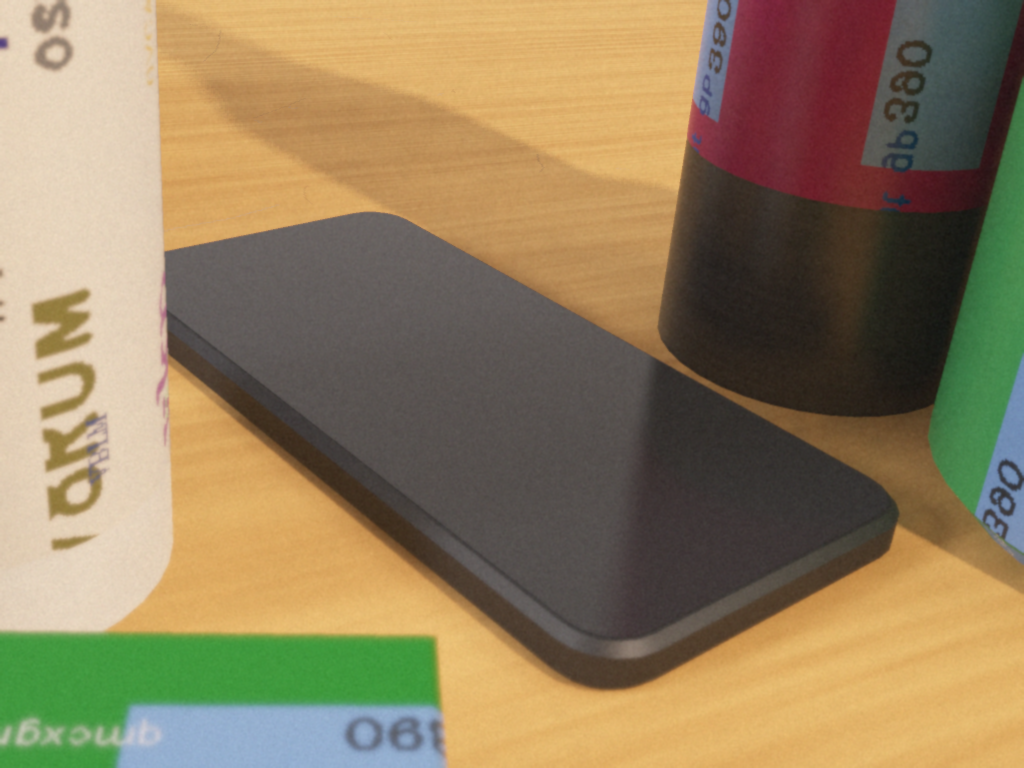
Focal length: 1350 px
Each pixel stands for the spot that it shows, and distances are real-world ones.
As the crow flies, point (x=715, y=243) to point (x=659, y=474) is two inches.
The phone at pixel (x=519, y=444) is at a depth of eight inches.
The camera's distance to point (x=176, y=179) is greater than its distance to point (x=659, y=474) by five inches.
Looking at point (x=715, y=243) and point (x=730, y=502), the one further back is point (x=715, y=243).
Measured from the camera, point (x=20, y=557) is six inches away.
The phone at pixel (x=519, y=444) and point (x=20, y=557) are three inches apart.
